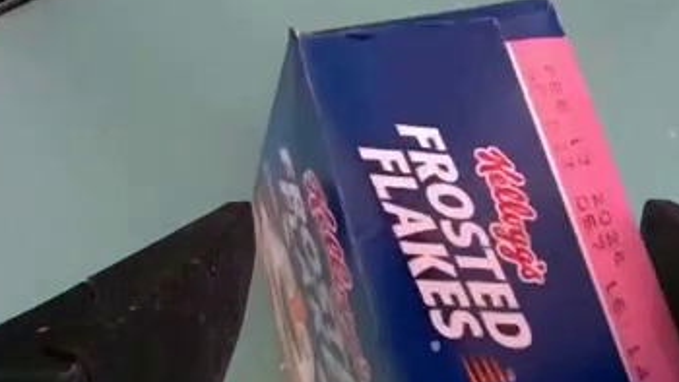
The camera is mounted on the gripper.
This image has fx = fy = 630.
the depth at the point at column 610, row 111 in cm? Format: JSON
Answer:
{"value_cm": 24.1}
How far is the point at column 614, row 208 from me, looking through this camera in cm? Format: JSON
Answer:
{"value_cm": 8.8}
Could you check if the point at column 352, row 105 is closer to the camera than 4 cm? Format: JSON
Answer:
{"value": false}
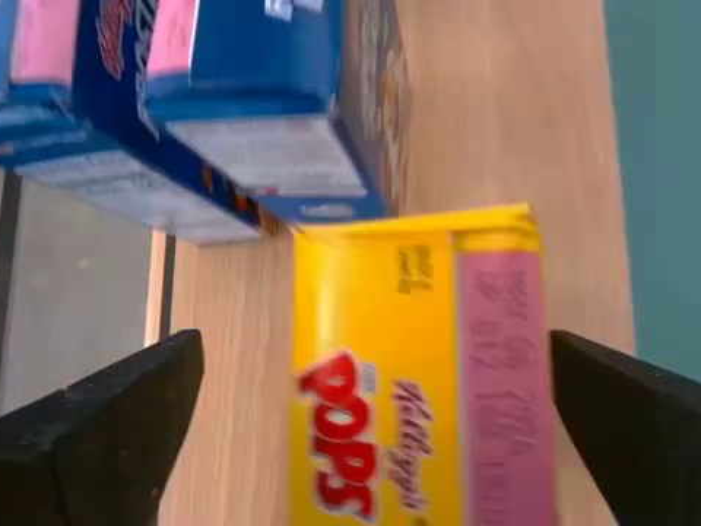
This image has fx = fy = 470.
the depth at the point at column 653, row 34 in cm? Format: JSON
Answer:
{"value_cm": 23.8}
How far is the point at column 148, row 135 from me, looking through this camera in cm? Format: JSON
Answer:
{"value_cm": 12.5}
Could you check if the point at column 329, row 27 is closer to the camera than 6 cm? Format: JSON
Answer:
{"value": false}
